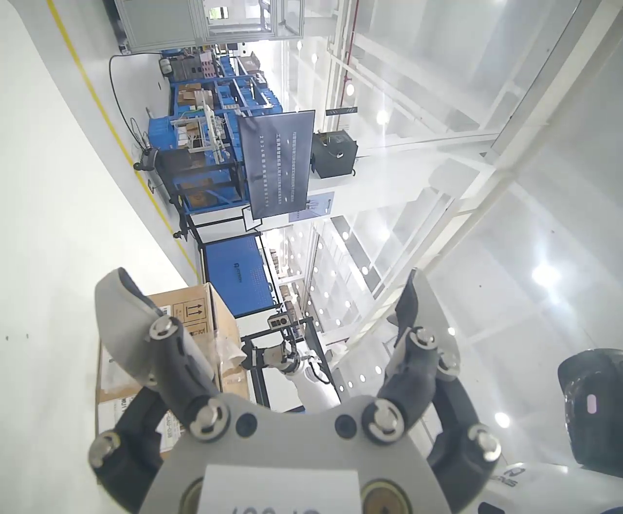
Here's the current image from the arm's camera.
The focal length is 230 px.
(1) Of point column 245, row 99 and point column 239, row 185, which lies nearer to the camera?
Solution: Point column 239, row 185.
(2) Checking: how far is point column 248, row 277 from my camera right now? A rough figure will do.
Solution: 3.9 m.
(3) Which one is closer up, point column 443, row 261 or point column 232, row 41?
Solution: Point column 232, row 41.
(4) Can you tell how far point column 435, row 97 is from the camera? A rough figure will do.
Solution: 4.1 m.
